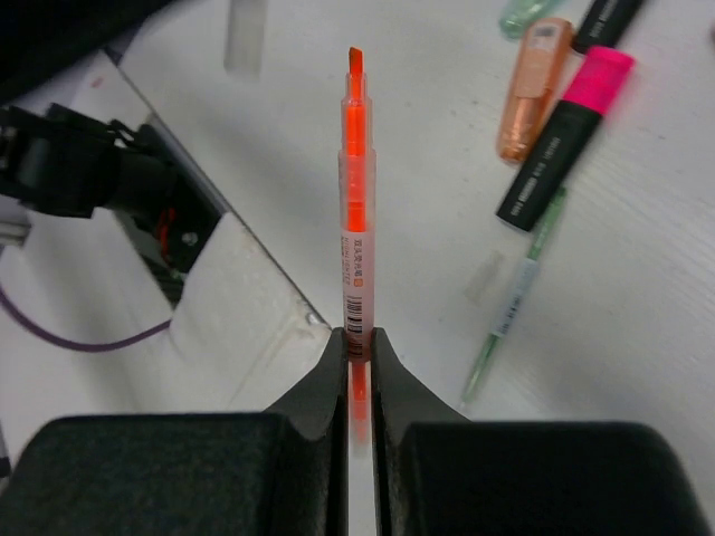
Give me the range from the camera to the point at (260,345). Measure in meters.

approximately 0.360 meters

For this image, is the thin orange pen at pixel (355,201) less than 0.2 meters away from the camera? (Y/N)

Y

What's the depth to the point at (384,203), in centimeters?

approximately 31.7 centimeters

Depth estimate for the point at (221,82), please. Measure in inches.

approximately 17.5 inches

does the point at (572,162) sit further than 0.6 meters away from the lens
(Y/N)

N

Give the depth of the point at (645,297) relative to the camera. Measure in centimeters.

approximately 22.3 centimeters

